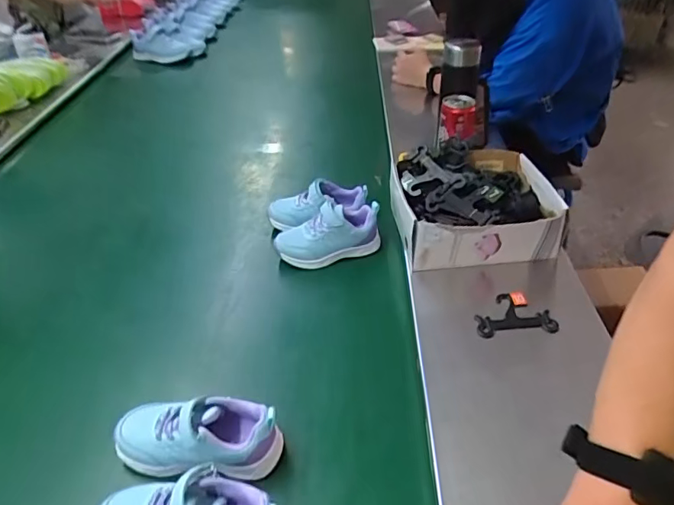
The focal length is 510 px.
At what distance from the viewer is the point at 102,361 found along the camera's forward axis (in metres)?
0.751

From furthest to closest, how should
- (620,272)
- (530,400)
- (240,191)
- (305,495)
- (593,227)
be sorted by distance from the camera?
(593,227)
(620,272)
(240,191)
(530,400)
(305,495)

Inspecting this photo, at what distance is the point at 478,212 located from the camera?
71.2 centimetres

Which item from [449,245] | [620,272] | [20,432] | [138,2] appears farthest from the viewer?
[138,2]

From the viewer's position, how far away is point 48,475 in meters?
0.774

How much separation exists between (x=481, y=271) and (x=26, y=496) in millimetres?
745

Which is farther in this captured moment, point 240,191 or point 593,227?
point 593,227

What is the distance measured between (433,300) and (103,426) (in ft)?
1.726

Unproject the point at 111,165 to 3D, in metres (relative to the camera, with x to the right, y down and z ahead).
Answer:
(-0.481, -0.186, 1.111)

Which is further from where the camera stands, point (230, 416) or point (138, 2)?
point (138, 2)

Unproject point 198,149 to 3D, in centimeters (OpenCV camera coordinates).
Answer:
(-30.5, -22.9, 113.8)

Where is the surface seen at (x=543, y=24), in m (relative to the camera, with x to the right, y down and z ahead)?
(0.403, -0.445, 0.970)

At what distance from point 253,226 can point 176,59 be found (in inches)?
44.45

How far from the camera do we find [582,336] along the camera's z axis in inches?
24.48

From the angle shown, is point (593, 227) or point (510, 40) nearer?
point (510, 40)

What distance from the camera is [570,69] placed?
1022mm

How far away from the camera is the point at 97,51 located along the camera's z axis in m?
1.951

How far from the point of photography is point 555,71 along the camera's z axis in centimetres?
102.7

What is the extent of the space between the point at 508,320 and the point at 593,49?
0.721 m

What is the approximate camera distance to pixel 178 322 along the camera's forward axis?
73.5 cm

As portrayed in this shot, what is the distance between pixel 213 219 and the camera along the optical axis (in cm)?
88.9

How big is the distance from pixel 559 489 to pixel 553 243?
1.072 feet

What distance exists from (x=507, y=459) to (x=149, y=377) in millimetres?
515
